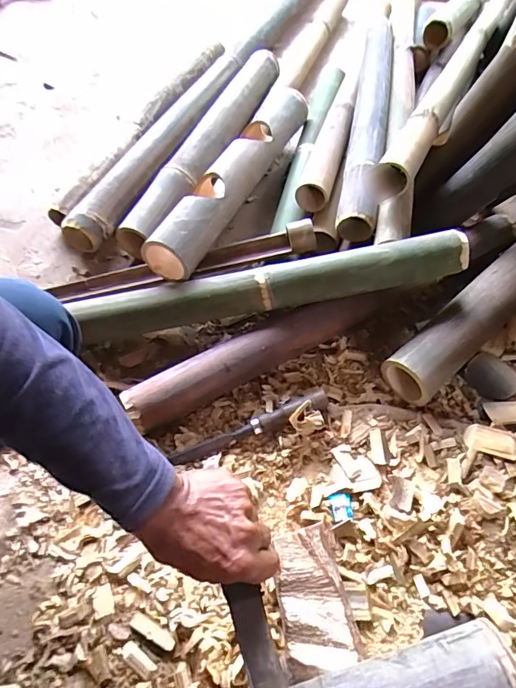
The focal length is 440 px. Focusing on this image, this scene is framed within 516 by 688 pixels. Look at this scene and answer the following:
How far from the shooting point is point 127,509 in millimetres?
373

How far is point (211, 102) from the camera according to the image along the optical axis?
0.903 meters

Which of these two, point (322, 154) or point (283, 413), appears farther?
point (322, 154)

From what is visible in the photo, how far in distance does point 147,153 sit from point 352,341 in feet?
1.707

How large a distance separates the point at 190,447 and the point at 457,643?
35.8cm

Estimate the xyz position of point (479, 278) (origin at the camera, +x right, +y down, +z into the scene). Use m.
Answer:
(0.335, -0.099, 0.642)

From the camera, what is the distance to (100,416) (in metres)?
0.368

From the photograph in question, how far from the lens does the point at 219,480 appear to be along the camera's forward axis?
41.9 cm

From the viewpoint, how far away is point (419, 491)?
0.535 m

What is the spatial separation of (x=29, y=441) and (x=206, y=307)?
31.2 centimetres

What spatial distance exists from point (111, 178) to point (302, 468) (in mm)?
585

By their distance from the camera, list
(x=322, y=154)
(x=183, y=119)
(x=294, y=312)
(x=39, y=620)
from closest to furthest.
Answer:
(x=39, y=620) → (x=294, y=312) → (x=322, y=154) → (x=183, y=119)

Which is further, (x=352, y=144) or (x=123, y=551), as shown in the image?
(x=352, y=144)

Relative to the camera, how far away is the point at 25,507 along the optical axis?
22.18 inches

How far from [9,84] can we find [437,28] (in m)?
1.000

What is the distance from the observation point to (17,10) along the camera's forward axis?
1206mm

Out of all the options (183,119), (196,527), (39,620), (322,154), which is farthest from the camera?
(183,119)

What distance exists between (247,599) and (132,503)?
138mm

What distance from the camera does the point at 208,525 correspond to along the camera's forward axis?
389mm

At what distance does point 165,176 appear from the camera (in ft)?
2.558

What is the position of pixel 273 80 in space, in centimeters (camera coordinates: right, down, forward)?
(3.7, -59.9, 98.3)

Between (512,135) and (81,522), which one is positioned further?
(512,135)

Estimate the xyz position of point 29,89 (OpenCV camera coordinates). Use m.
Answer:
(-0.530, -0.595, 1.041)
